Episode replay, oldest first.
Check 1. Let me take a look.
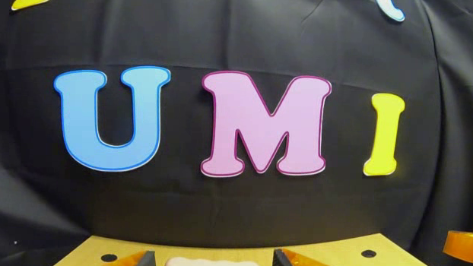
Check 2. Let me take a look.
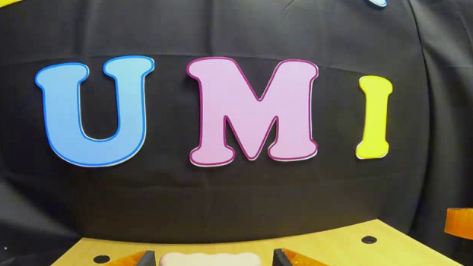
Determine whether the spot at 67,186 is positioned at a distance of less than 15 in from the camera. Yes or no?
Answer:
No.
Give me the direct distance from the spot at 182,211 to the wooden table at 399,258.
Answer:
Somewhere around 26 in.
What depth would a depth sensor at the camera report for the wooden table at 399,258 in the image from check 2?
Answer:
Close to 19 in.
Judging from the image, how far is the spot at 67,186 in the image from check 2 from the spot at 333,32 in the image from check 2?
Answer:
Around 36 in.
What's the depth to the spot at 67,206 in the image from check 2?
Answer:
22 in.
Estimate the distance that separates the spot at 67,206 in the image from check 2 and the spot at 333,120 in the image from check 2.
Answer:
That's roughly 33 in.
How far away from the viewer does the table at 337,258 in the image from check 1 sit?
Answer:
I'd estimate 24 in.
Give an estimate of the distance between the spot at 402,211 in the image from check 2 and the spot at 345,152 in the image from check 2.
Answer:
17 in
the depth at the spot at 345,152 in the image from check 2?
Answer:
That's 26 in.
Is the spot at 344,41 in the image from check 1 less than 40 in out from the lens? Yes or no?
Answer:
Yes.
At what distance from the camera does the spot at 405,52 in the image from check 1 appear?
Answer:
I'd estimate 26 in.
